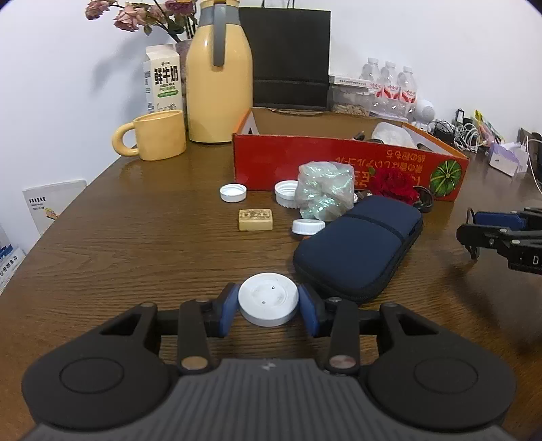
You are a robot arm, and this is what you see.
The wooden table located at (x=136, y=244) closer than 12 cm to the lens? No.
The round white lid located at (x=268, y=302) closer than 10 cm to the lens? No.
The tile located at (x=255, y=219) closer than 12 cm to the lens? No.
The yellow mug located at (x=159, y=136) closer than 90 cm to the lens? Yes.
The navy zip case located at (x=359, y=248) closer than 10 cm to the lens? No.
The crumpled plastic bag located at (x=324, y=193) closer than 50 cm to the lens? Yes.
